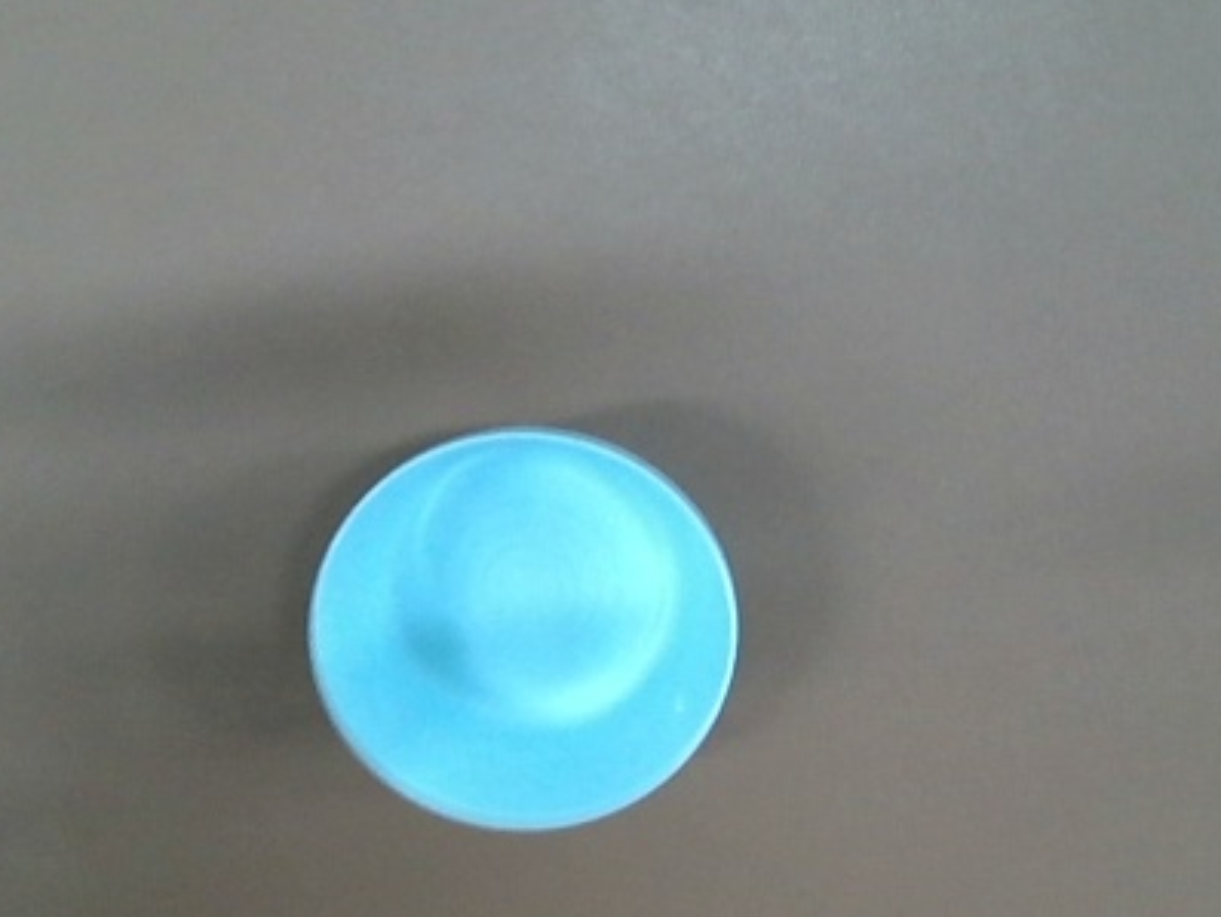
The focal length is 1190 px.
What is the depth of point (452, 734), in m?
0.376
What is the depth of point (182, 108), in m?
0.334
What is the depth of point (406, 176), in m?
0.341
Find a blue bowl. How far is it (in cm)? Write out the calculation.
Location: (519, 627)
Opposite edges: (308, 630), (737, 630)
Size in the image = 737 - 308 = 429 px
Physical size: about 12.5 cm
Depth = focal length * physical size / size in the image = 1190 * 12.5 / 429 = 34.7 cm
